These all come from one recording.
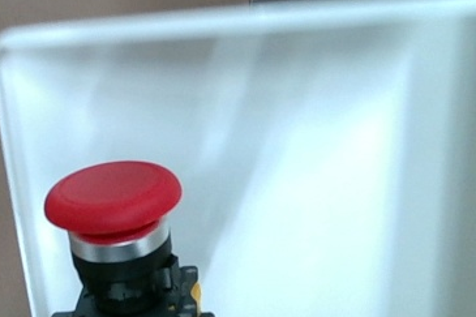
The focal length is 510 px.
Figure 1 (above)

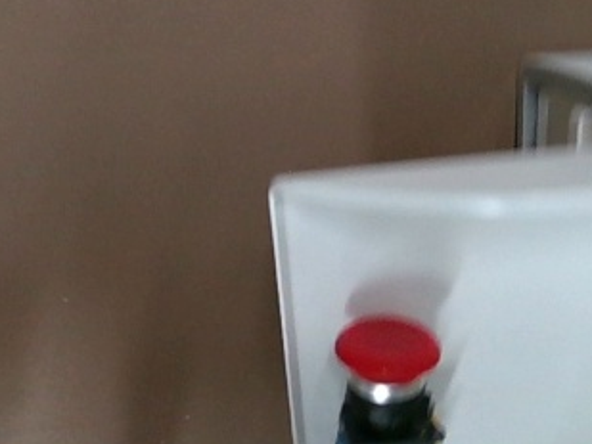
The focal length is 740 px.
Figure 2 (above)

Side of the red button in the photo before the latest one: left.
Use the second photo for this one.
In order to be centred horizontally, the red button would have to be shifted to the left.
